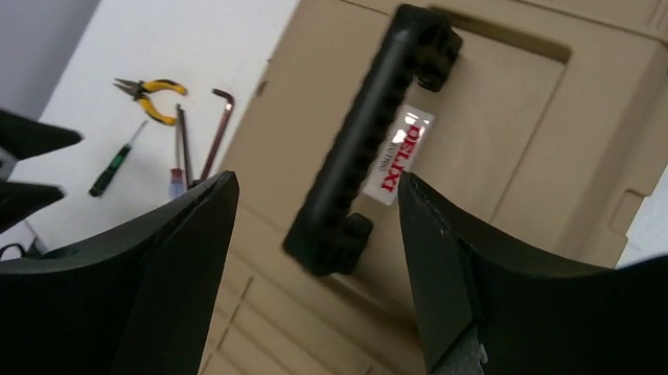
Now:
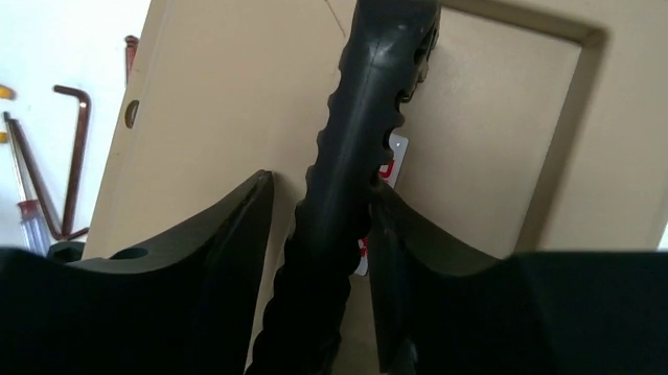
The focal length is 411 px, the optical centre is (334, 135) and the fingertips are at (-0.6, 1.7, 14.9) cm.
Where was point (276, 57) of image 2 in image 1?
[357, 54]
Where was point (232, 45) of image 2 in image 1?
[332, 46]
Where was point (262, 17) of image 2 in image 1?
[353, 30]
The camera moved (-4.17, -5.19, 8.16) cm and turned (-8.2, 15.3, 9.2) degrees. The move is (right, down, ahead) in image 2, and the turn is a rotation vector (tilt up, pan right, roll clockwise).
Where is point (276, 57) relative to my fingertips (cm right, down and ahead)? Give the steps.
Same point in image 1: (357, 54)
Lens distortion: small
Without the rotation = (357, 54) rotated by (8.2, -15.3, -9.2) degrees = (226, -6)
Disparity in y = -6 - 57 = -63 px
Pixels from centre = -6 - 135 = -141 px
Depth = (focal length · move down - pixels from centre · move ahead) / disparity = (411 · (-5.19) - (-141) · 8.16) / (-63) = (-2133.09 - (-1150.56)) / (-63) = -982.53 / (-63) = 15.6 cm
Right of the camera = (x - centre x) · depth / focal length = (276 - 334) · 15.6 / 411 = -2.2 cm
Down from the camera = (y - centre y) · depth / focal length = (57 - 135) · 15.6 / 411 = -3.0 cm
From the fingertips = (right, down, depth) - fingertips = (-2.2, -3.0, 15.6) - (-0.6, 1.7, 14.9) = (-1.6, -4.7, 0.7) cm
Between the fingers? no
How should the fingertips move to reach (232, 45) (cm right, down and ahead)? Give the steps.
Same point in image 1: (332, 46)
Lens distortion: small
Without the rotation = (332, 46) rotated by (8.2, -15.3, -9.2) degrees = (196, -13)
Disparity in y = -13 - 45 = -58 px
Pixels from centre = -13 - 135 = -148 px
Depth = (focal length · move down - pixels from centre · move ahead) / disparity = (411 · (-5.19) - (-148) · 8.16) / (-58) = (-2133.09 - (-1207.68)) / (-58) = -925.41 / (-58) = 16.0 cm
Right of the camera = (x - centre x) · depth / focal length = (232 - 334) · 16.0 / 411 = -4.0 cm
Down from the camera = (y - centre y) · depth / focal length = (45 - 135) · 16.0 / 411 = -3.5 cm
From the fingertips = (right, down, depth) - fingertips = (-4.0, -3.5, 16.0) - (-0.6, 1.7, 14.9) = (-3.4, -5.2, 1.1) cm
Between the fingers? no
